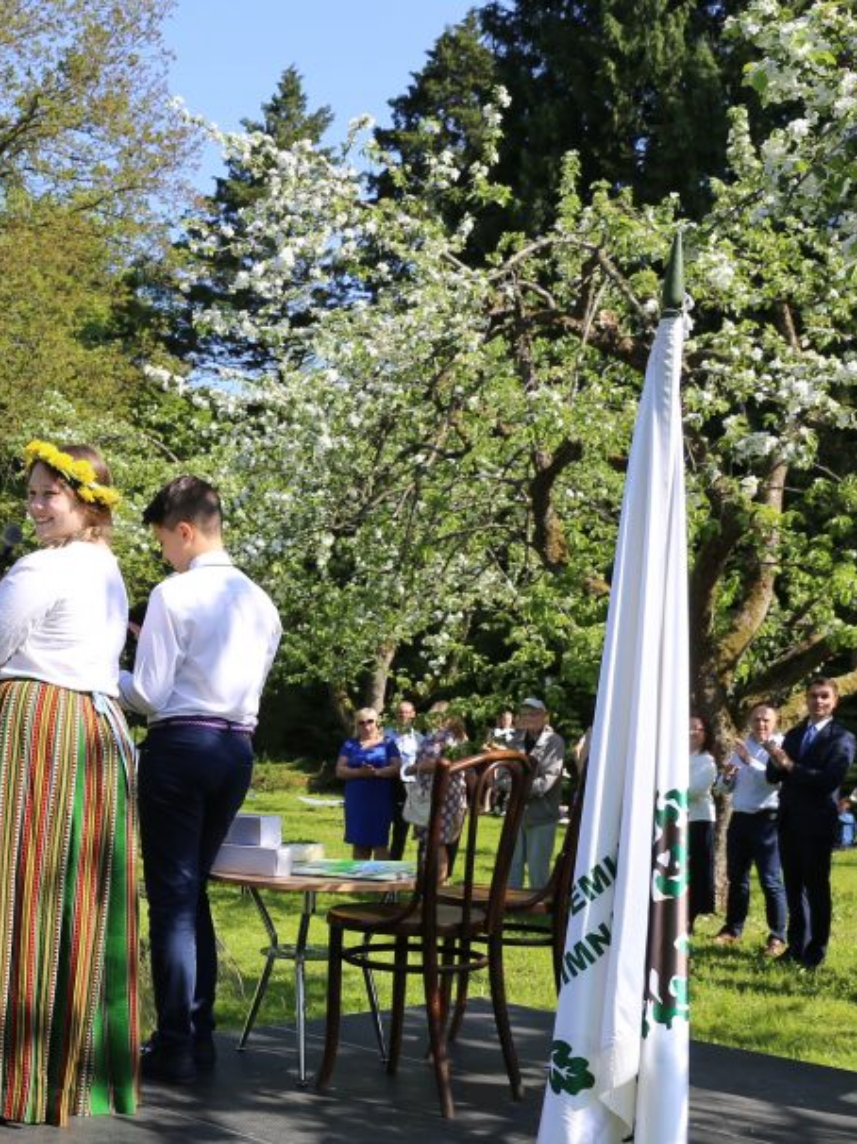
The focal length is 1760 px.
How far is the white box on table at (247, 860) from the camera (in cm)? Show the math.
Opposite edges: (215, 859), (292, 861)
Actual size ≈ 23.9 cm
Size in pixels = √((292 - 215)² + (861 - 859)²) = 77 px
Distance = focal length · actual size / size in pixels = 1760 · 23.9 / 77 = 546.3 cm
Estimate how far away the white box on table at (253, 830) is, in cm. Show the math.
Opposite edges: (226, 834), (282, 837)
Actual size ≈ 17.3 cm
Size in pixels = √((282 - 226)² + (837 - 834)²) = 56 px
Distance = focal length · actual size / size in pixels = 1760 · 17.3 / 56 = 543.7 cm
